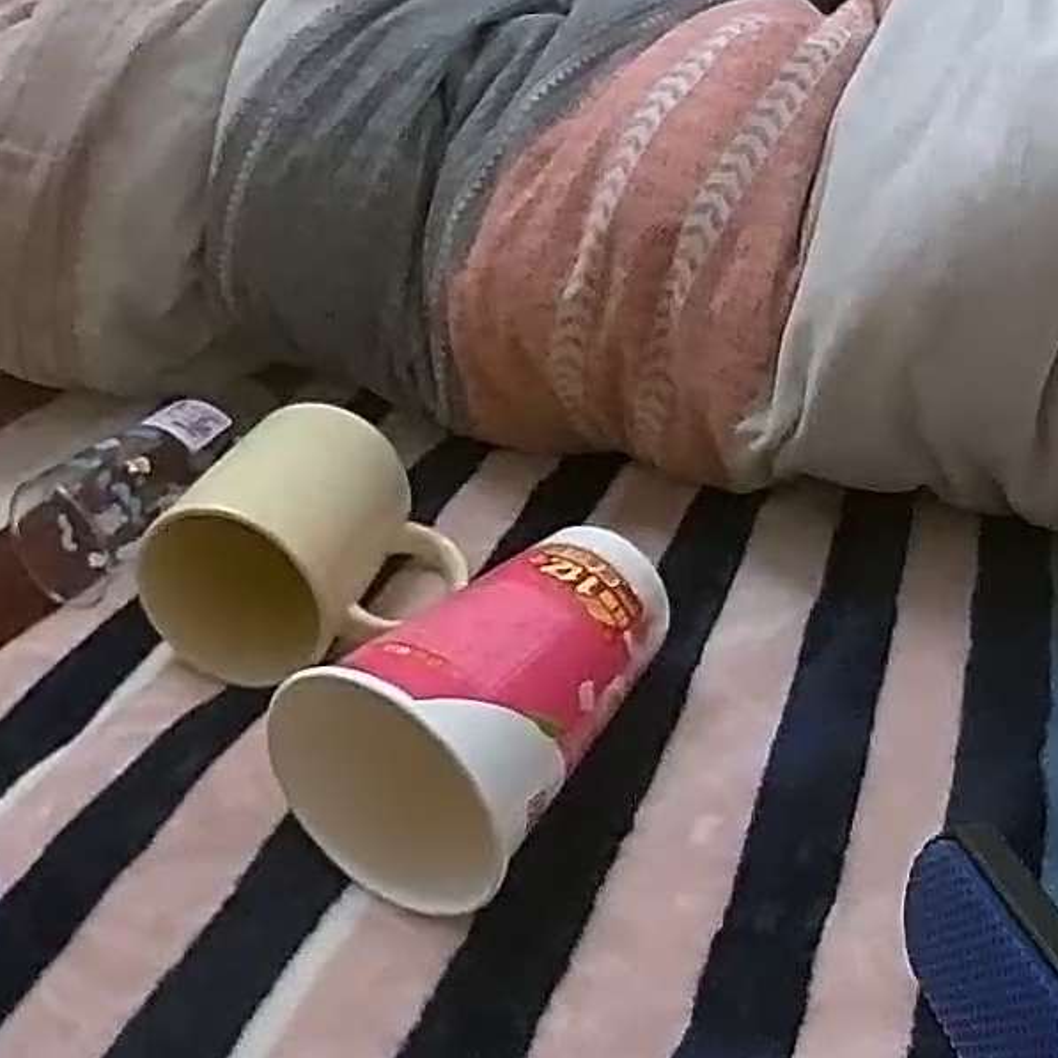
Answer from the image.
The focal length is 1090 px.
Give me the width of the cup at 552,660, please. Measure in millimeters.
64 millimeters.
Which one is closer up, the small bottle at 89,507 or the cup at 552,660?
The cup.
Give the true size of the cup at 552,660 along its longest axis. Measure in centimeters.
12.6 centimeters.
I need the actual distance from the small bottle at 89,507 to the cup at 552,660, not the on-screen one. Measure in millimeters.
231 millimeters.
